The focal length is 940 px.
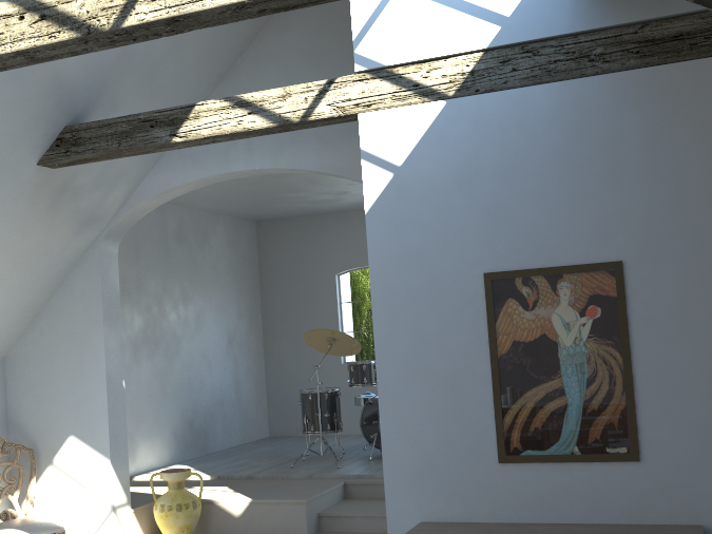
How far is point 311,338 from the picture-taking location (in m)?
9.77

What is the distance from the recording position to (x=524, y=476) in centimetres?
511

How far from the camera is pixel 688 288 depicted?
4.88m

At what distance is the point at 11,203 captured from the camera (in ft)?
21.1

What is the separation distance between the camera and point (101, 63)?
6085mm

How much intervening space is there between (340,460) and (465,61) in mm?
5449

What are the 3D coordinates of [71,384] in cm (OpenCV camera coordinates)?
(-236, 97, 764)

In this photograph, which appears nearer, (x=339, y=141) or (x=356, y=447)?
(x=339, y=141)

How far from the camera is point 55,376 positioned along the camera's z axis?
303 inches

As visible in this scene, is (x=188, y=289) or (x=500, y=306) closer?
(x=500, y=306)

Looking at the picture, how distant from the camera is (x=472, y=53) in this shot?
5376mm

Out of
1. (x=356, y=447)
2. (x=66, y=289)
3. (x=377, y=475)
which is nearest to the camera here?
(x=66, y=289)

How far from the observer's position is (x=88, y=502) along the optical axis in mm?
7534

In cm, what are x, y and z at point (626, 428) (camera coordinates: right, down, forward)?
(141, 85, 495)

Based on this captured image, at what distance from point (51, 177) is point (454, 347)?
319 cm

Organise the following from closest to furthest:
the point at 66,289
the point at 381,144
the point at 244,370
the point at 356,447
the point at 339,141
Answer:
the point at 381,144, the point at 339,141, the point at 66,289, the point at 356,447, the point at 244,370

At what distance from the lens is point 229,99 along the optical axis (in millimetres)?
5846

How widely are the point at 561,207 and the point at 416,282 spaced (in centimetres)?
91

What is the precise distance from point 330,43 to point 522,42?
211cm

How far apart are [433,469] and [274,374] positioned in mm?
7540

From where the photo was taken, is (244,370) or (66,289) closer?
(66,289)

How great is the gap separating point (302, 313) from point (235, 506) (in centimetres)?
489

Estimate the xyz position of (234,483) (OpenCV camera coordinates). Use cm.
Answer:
(-114, 204, 876)
